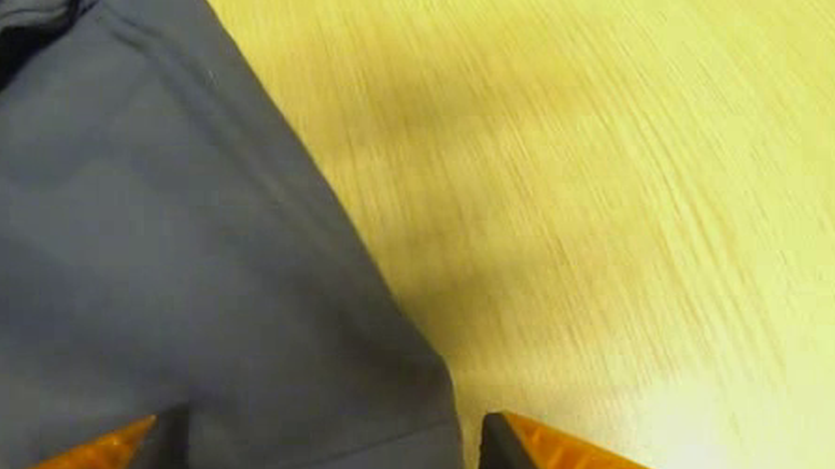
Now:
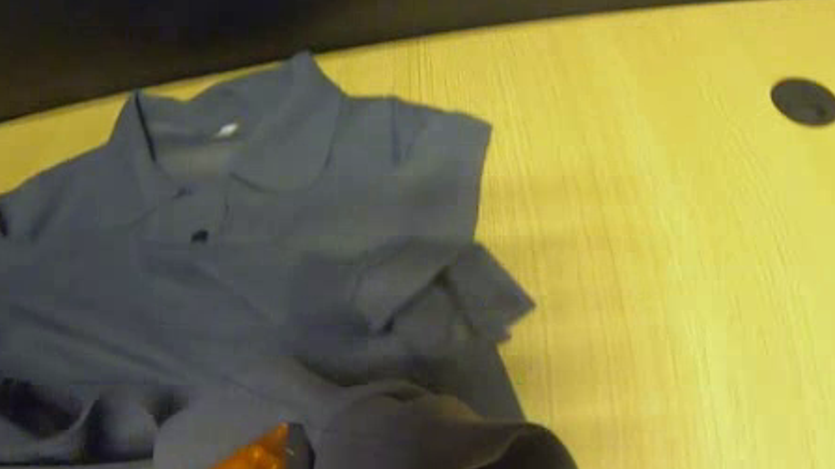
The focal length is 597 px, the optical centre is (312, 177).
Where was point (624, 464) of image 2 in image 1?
out of view
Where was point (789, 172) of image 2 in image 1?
out of view
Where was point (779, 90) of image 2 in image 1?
out of view
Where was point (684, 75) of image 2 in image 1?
out of view
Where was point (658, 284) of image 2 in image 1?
out of view
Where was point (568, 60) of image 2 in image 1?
out of view
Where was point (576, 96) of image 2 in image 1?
out of view
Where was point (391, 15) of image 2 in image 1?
out of view
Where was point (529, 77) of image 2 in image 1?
out of view
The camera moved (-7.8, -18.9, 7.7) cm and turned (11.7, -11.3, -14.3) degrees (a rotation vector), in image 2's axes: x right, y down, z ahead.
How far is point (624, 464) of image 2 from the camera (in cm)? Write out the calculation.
Same point in image 1: out of view, so can't triangulate
Depth by eye ~ 21.9 cm
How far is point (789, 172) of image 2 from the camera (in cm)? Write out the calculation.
Same point in image 1: out of view, so can't triangulate
Depth by eye ~ 28.8 cm
